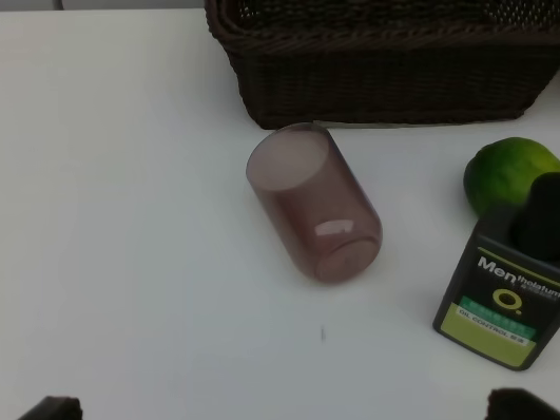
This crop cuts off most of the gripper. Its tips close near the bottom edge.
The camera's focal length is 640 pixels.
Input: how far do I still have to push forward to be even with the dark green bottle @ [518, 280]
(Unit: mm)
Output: ~204 millimetres.
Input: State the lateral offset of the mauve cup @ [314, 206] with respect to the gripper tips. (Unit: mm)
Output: Right: 29 millimetres.
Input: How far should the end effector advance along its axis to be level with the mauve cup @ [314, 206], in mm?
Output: ~286 millimetres.
